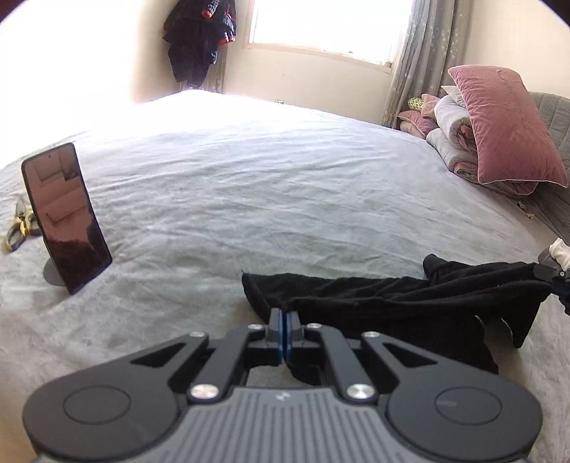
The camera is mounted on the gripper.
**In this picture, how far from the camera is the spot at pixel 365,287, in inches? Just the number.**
12.0

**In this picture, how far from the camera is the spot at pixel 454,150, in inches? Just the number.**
36.0

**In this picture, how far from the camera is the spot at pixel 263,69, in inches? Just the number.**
83.4

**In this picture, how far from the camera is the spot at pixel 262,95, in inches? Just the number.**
89.4

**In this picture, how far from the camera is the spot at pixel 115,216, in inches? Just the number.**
13.8

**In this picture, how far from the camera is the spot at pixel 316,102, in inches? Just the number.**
87.8

